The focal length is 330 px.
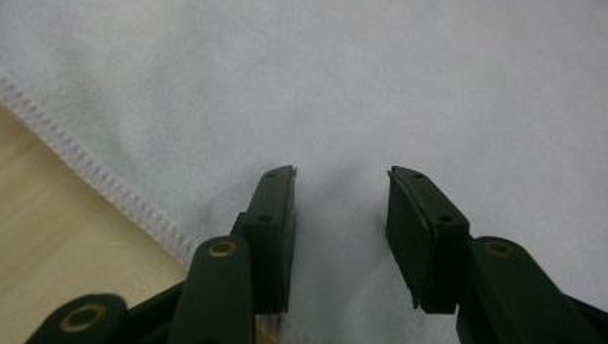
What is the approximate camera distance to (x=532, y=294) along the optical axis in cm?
5.6

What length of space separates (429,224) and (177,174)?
80mm

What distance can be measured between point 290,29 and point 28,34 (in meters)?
0.106

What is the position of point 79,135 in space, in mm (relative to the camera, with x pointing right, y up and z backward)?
(-72, 12, -107)

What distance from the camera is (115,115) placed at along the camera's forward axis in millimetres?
115

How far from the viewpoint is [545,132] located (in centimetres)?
17.8

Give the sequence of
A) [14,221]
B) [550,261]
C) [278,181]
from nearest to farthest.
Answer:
1. [278,181]
2. [14,221]
3. [550,261]

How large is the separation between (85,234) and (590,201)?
0.229 metres

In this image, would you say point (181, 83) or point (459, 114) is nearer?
point (181, 83)

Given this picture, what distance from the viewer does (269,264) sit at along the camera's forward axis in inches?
2.95

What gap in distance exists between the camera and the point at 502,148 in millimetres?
167

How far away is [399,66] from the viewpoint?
0.570ft

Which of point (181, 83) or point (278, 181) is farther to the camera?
point (181, 83)

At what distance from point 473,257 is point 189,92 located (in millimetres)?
113

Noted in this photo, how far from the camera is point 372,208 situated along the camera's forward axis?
0.128m

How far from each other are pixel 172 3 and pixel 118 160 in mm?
86

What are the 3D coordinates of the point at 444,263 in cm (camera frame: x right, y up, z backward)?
(3.1, -2.0, -7.3)

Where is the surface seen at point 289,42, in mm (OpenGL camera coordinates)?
(-7, 64, -164)

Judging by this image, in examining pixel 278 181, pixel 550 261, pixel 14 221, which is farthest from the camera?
pixel 550 261

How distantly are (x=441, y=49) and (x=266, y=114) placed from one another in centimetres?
11.3

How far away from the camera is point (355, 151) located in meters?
0.142

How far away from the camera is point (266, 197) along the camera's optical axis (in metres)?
0.085
